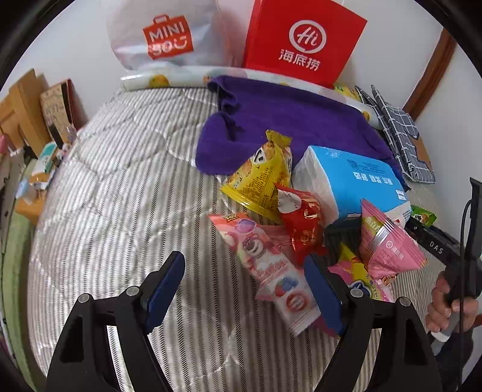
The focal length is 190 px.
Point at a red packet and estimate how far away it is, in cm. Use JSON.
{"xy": [303, 226], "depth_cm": 14.2}
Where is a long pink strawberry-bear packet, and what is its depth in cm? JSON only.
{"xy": [265, 265], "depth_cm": 11.7}
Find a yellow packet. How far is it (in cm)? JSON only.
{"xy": [261, 178], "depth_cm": 15.5}
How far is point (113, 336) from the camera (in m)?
0.098
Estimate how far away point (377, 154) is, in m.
0.295
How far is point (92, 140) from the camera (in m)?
0.199
